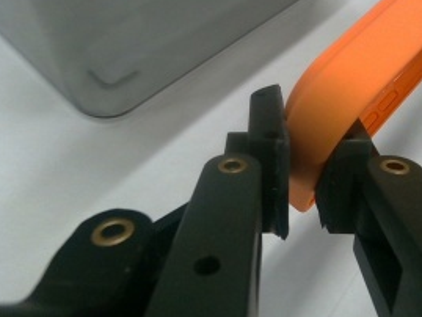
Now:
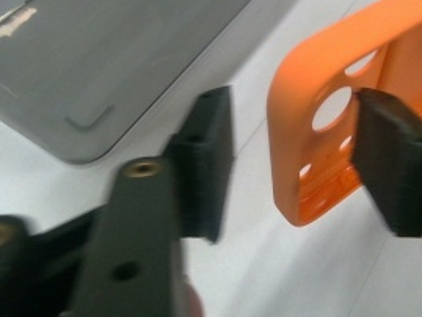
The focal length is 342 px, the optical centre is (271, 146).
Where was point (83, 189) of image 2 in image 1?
[96, 142]
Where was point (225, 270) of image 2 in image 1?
hidden
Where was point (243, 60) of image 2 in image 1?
[266, 63]
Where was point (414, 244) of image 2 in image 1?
hidden
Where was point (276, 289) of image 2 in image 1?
[267, 272]
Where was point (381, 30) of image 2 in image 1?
moved
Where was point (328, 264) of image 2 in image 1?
[316, 258]
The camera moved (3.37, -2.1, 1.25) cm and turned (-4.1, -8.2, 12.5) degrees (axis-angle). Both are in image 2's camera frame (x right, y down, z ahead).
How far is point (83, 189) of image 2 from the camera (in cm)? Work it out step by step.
Match in image 1: (96, 142)
Lens distortion: small
Without the rotation = (96, 142) rotated by (4.1, 8.2, -12.5) degrees = (154, 149)
Disparity in x = 154 − 83 = 71 px
Pixels from centre = 154 − 271 = -117 px
Depth = (focal length × move right − pixels from centre × move ahead) / disparity = (342 × 3.37 − (-117) × 1.25) / 71 = (1152.54 − (-146.25)) / 71 = 1298.79 / 71 = 18.3 cm
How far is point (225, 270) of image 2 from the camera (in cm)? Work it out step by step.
Match in image 1: hidden, so can't triangulate
Depth ≈ 17.0 cm
